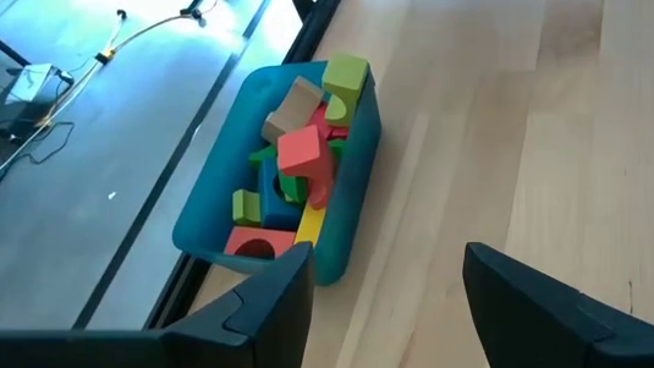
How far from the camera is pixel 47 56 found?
3.225m

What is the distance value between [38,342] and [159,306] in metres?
0.336

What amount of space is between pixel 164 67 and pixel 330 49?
2.294m

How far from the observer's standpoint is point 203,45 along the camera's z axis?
2.437 metres

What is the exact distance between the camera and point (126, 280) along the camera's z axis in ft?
5.412

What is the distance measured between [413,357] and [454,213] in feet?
0.362

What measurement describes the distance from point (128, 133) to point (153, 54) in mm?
673

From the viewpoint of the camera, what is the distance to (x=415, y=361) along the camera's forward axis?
0.842 feet

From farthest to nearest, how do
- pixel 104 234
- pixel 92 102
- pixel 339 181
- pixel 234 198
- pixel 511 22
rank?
pixel 92 102, pixel 104 234, pixel 511 22, pixel 234 198, pixel 339 181

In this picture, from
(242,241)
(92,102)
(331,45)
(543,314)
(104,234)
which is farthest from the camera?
(92,102)

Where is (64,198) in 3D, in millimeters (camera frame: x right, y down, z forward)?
(-1388, 79, 2134)

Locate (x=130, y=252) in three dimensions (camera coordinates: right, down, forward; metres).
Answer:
(-0.850, 0.297, 1.733)

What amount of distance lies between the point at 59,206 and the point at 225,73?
111.3 cm

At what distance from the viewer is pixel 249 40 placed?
2279 millimetres

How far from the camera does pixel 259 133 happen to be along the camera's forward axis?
0.381m

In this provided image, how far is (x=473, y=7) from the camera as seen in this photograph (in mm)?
413

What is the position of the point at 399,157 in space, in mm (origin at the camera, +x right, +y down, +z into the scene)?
(64, -24, 349)

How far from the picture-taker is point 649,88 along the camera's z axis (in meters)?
0.292

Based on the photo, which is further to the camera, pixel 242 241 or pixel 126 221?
pixel 126 221

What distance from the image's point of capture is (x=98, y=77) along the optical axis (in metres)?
2.726

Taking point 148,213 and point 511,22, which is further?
point 148,213

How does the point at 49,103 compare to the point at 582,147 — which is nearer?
the point at 582,147

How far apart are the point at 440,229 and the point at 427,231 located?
0.034 feet
